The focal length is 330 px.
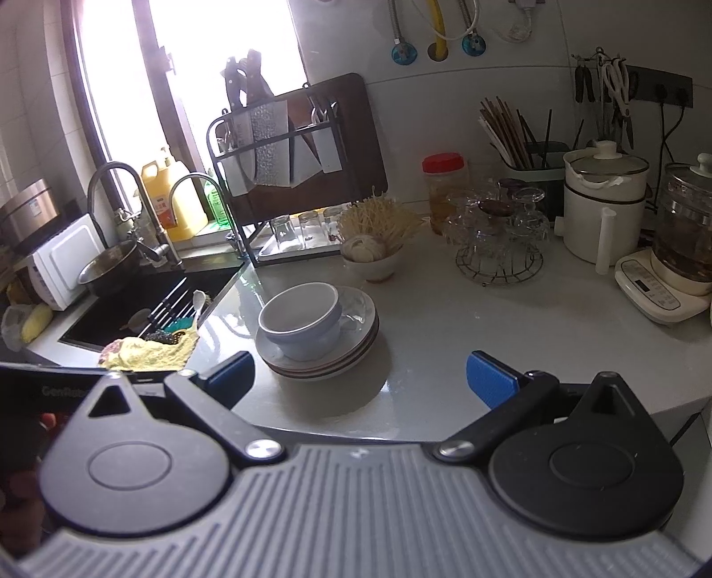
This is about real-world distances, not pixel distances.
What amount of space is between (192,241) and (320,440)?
0.914 metres

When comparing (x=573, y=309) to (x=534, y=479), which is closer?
(x=534, y=479)

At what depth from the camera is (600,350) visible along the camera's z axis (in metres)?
0.355

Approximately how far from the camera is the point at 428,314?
512 millimetres

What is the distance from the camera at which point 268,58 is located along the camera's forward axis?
0.716 metres

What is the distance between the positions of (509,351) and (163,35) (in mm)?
1292

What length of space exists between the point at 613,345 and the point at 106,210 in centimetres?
172.5

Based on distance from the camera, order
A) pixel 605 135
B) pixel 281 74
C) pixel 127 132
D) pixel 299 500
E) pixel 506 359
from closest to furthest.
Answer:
pixel 299 500, pixel 506 359, pixel 605 135, pixel 281 74, pixel 127 132

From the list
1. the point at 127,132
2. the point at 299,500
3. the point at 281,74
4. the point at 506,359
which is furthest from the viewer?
the point at 127,132

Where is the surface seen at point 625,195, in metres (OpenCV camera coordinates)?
(0.434, -0.129, 0.402)

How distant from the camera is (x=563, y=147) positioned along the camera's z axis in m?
0.600

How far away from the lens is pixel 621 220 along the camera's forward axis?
16.72 inches

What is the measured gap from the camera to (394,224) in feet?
1.957

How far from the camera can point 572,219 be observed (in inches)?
20.13

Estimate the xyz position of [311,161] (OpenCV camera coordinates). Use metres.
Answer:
(-0.103, -0.234, 0.652)

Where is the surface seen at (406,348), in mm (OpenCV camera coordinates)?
(65, 107, 461)

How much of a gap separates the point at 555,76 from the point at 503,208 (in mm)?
402

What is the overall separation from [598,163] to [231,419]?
61.2cm

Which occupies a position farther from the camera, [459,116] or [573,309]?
[459,116]

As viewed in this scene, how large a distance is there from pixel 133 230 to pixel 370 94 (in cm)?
105.5

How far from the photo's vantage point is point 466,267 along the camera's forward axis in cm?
58.8

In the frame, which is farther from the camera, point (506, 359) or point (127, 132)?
point (127, 132)

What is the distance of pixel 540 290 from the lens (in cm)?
49.1
